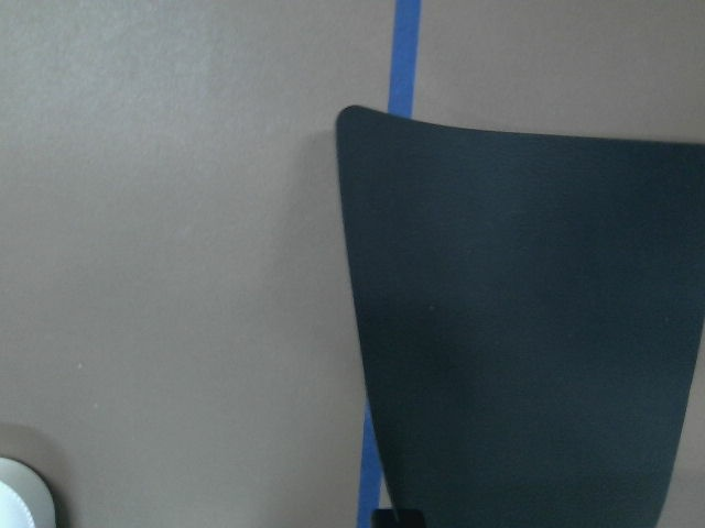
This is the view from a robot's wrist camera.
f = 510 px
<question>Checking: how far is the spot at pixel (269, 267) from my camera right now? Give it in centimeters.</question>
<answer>22.5cm.</answer>
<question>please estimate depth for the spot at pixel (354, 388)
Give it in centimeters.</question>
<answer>22.9cm.</answer>
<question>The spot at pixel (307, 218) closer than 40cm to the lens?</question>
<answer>Yes.</answer>
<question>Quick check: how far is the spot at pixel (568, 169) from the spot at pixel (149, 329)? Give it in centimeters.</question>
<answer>19.6cm.</answer>
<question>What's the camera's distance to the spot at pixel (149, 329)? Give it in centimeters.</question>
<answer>23.4cm.</answer>
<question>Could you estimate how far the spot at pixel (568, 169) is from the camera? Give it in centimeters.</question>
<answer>20.6cm.</answer>
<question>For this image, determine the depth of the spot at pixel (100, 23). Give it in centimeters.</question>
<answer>20.8cm.</answer>
